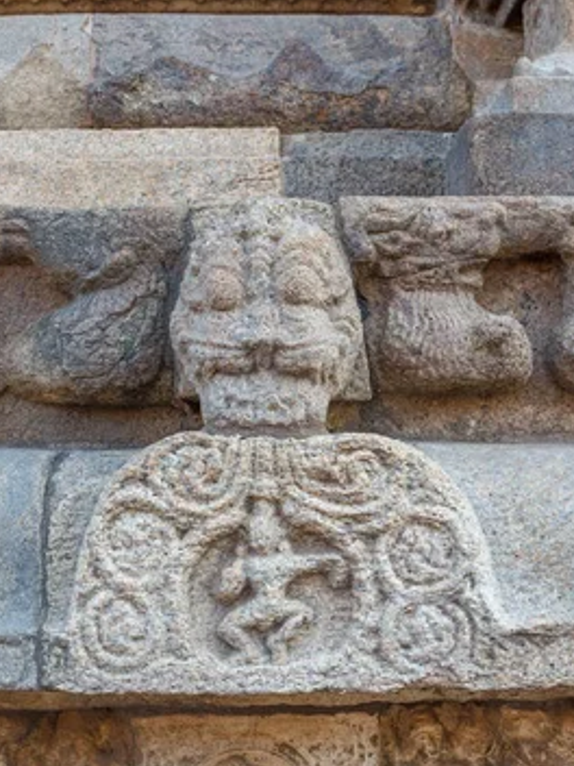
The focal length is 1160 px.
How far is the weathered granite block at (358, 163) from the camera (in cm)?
267.4
